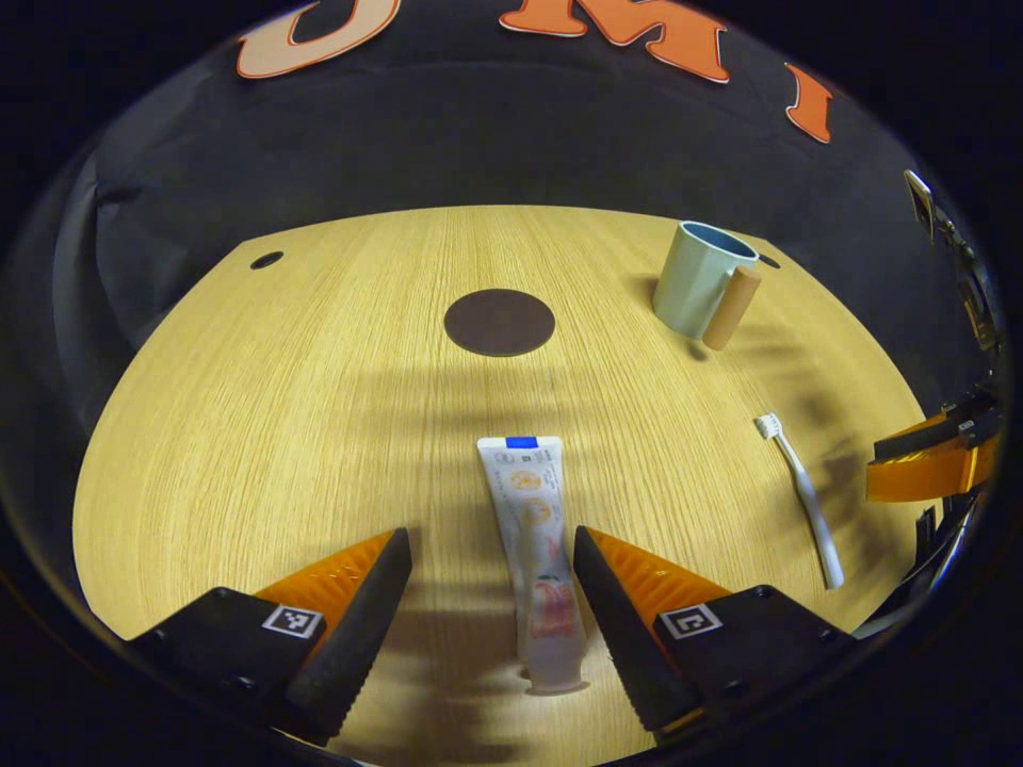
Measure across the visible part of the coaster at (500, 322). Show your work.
Real size ~ 9.1 cm
Edge pixels: (443, 323), (554, 323)
Size in pixels = 554 - 443 = 111 px
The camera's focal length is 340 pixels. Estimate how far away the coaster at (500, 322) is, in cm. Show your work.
Distance from the camera = focal length * real size / size in pixels = 340 * 9.1 / 111 = 27.9 cm
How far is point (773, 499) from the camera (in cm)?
16.6
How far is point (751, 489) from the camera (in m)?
0.174
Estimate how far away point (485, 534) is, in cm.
16.5
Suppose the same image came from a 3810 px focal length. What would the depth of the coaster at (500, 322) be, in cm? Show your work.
Distance from the camera = focal length * real size / size in pixels = 3810 * 9.1 / 111 = 312.4 cm
